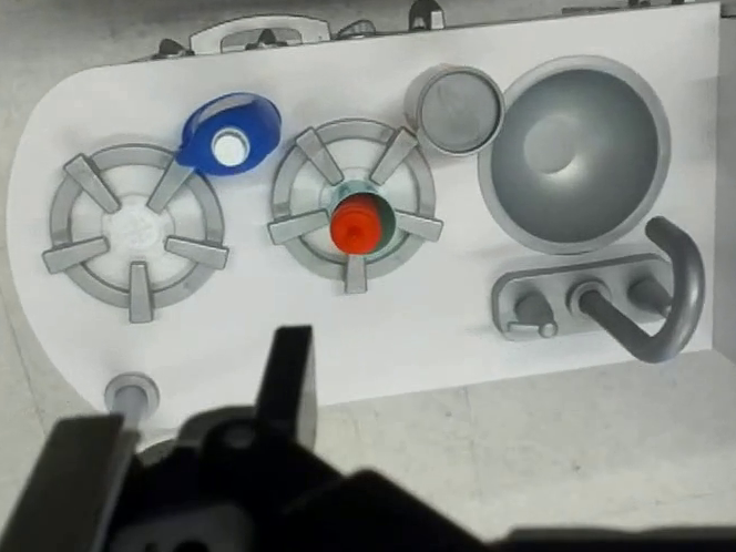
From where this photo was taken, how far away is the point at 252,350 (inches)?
Its depth is about 26.7 in.
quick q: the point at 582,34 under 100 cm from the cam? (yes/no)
Yes.
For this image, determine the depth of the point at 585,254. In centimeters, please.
67.8 cm from the camera.
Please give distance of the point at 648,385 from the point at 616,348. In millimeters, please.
Somewhere around 558 mm.
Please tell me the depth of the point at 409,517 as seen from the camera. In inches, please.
3.5 in from the camera.
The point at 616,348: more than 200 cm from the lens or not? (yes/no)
No.
